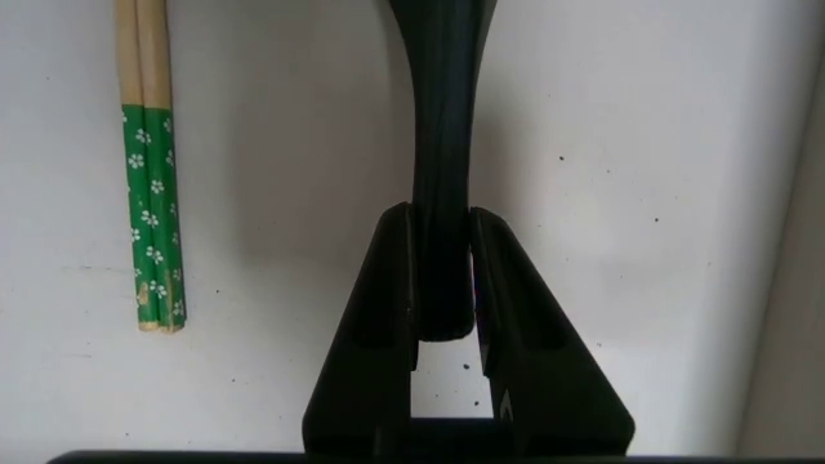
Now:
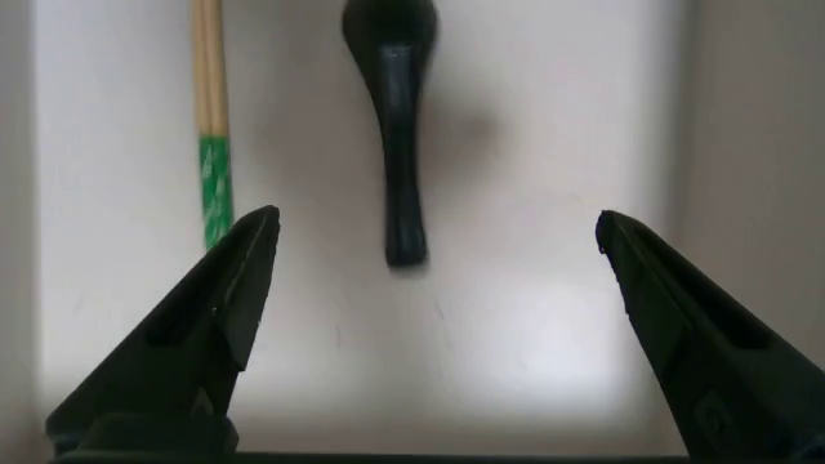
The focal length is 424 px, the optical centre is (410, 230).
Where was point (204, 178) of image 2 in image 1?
[131, 170]
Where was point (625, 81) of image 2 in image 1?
[739, 65]
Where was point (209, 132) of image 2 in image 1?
[140, 100]
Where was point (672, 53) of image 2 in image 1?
[808, 27]
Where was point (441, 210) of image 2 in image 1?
hidden
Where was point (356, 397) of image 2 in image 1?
out of view
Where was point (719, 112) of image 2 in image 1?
out of view
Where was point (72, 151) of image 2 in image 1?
out of view
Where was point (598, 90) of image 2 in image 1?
[701, 75]
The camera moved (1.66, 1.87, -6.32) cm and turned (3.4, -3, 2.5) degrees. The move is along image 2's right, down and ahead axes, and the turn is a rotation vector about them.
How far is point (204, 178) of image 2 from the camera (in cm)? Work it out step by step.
Match in image 1: (131, 170)
Lens distortion: small
Corrected for the turn = (131, 170) rotated by (-3.4, 3, -2.5) degrees = (162, 208)
Disparity in x = 162 − 204 = -42 px
Pixels from centre = 162 − 410 = -248 px
Depth = (focal length × move right − pixels from centre × move ahead) ÷ disparity = (424 × 1.66 − (-248) × (-6.32)) ÷ (-42) = (703.84 − 1567.36) ÷ (-42) = -863.52 ÷ (-42) = 20.6 cm
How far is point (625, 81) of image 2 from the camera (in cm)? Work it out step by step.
Match in image 1: (739, 65)
Lens distortion: small
Corrected for the turn = (739, 65) rotated by (-3.4, 3, -2.5) degrees = (761, 72)
Disparity in x = 761 − 625 = 136 px
Pixels from centre = 761 − 410 = 351 px
Depth = (focal length × move right − pixels from centre × move ahead) ÷ disparity = (424 × 1.66 − 351 × (-6.32)) ÷ 136 = (703.84 − (-2218.32)) ÷ 136 = 2922.16 ÷ 136 = 21.5 cm
